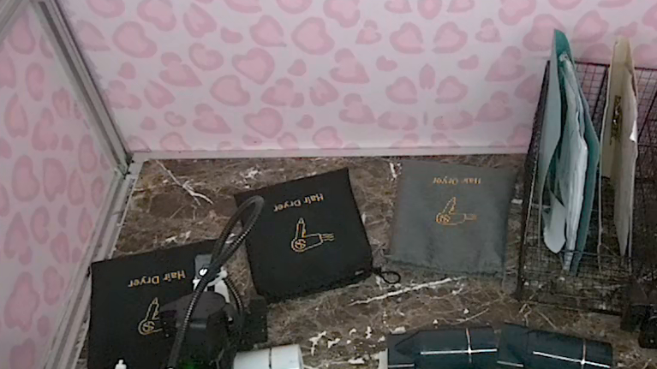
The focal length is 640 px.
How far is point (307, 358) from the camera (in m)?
0.961
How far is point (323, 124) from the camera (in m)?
1.229
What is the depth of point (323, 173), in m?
1.205
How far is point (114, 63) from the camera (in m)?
1.118
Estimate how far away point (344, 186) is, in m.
1.175
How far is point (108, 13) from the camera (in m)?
1.038
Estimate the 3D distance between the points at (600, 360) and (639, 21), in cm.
56.7
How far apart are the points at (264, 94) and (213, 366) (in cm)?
58.0
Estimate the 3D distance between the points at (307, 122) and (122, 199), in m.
0.374
